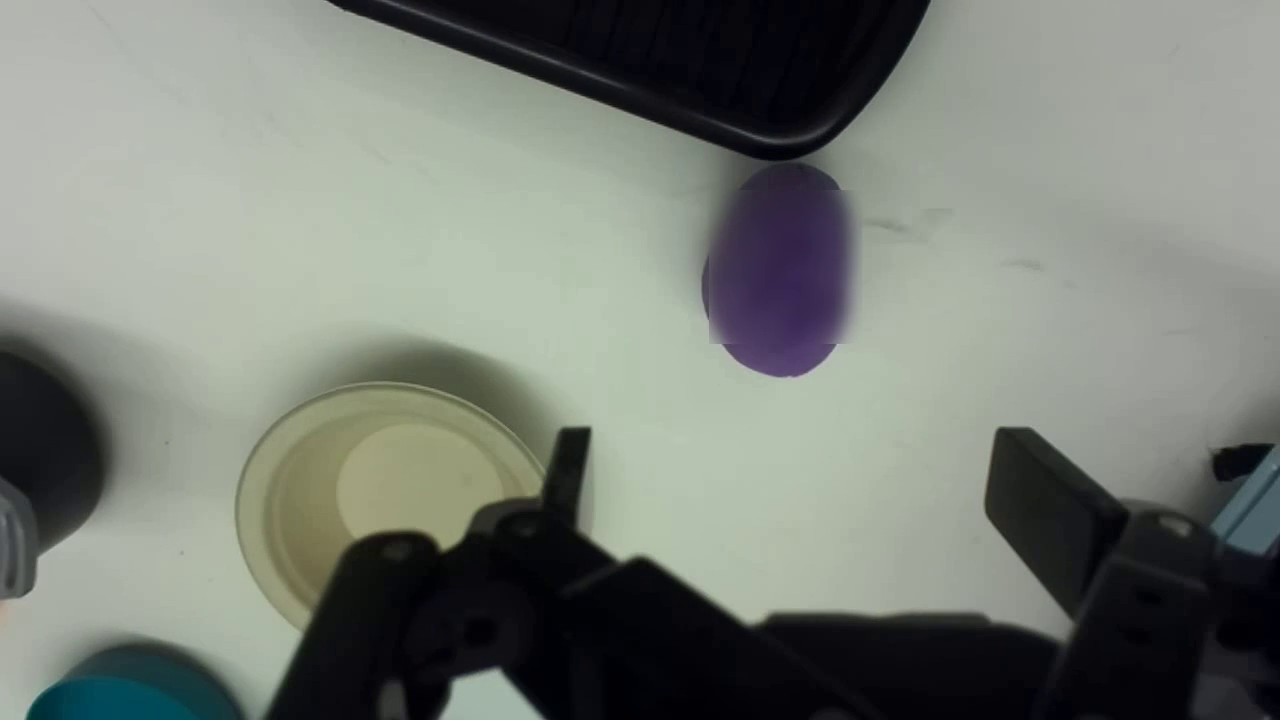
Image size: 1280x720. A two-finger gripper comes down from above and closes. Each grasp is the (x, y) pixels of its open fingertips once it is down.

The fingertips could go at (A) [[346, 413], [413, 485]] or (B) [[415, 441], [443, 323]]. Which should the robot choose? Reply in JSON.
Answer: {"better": "B", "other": "finger_hits_object"}

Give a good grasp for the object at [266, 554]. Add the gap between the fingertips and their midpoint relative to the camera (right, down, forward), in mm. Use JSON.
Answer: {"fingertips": [[314, 363], [376, 451]], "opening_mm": 53, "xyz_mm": [-146, 22, 360]}

